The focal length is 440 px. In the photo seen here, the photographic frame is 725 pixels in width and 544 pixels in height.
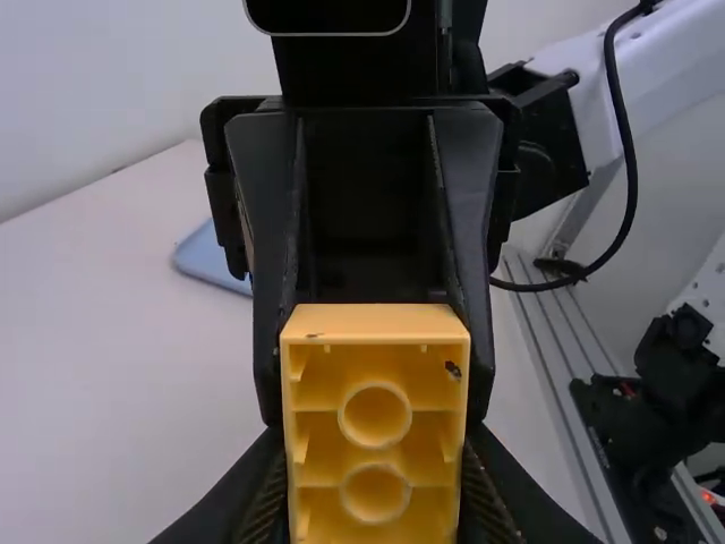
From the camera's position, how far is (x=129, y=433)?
335 millimetres

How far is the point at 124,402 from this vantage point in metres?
0.355

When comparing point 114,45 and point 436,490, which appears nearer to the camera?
point 436,490

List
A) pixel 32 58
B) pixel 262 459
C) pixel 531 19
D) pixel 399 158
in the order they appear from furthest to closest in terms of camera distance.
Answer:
pixel 531 19
pixel 32 58
pixel 399 158
pixel 262 459

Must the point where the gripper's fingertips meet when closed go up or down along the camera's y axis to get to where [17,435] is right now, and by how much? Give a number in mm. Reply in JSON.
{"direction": "down", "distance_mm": 77}

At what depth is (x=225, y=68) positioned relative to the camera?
832 millimetres

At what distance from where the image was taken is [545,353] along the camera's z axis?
62.4 centimetres

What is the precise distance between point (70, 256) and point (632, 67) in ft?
1.753

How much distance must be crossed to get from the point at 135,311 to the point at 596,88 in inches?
17.20

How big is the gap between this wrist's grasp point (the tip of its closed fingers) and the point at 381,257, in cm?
6.9

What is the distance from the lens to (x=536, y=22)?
711 millimetres

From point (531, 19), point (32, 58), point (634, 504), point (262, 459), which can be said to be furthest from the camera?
point (531, 19)

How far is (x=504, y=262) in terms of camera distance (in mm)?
866

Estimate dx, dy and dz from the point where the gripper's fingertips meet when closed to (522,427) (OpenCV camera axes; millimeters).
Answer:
(170, 137, 404)

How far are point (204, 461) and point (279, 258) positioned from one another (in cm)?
30.7

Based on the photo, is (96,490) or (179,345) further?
(179,345)

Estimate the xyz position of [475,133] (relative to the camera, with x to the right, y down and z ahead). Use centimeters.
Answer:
(2.8, -3.8, 11.8)

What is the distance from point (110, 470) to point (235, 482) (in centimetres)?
31.2

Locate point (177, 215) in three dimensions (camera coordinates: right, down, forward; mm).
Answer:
(-279, -86, 630)

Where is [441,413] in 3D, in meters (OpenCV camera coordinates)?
(0.012, 0.024, 0.077)

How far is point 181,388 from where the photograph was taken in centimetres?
38.7

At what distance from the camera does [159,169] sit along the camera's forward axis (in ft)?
2.422

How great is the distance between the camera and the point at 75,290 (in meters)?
0.440

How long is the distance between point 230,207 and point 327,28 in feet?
0.211

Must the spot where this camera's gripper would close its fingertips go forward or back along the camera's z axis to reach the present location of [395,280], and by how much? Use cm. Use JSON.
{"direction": "forward", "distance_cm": 5.8}

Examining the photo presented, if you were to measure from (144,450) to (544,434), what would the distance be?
41.0cm
